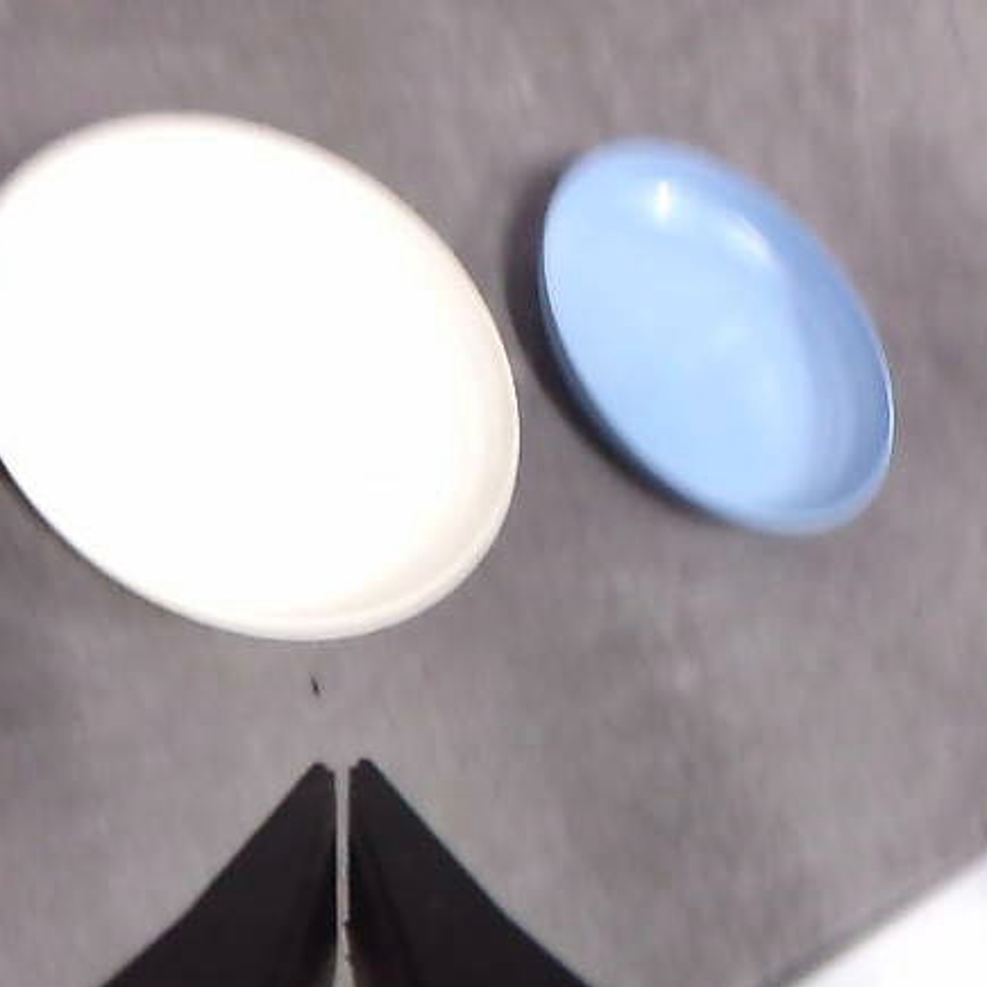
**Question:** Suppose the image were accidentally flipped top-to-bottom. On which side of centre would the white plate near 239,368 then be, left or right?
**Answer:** left

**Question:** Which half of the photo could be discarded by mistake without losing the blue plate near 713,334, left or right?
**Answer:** left

